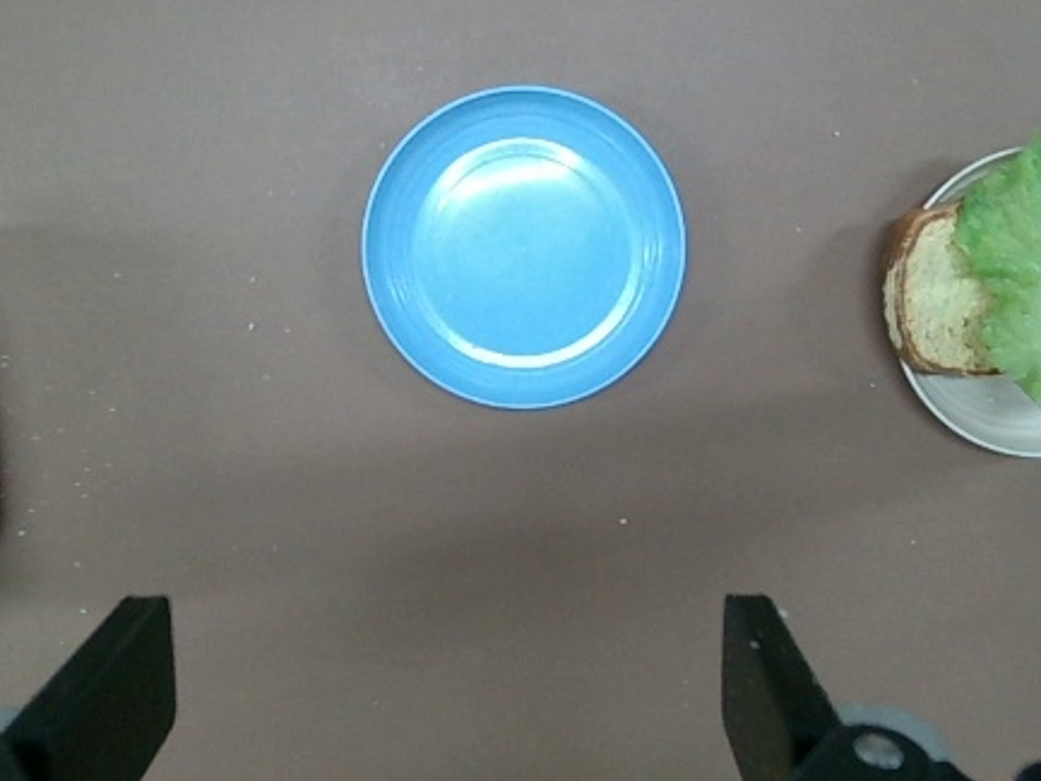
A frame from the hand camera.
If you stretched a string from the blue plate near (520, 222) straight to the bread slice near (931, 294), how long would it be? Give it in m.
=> Approximately 0.254 m.
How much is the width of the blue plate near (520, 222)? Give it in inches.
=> Approximately 7.8 in.
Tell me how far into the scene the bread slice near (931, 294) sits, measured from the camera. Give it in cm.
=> Approximately 56.2 cm.
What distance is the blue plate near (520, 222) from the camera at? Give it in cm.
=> Approximately 59.0 cm.
